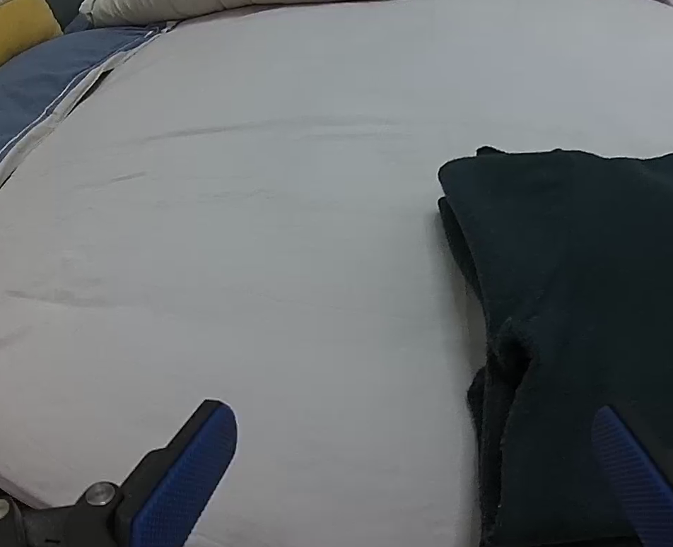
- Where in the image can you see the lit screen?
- Not visible
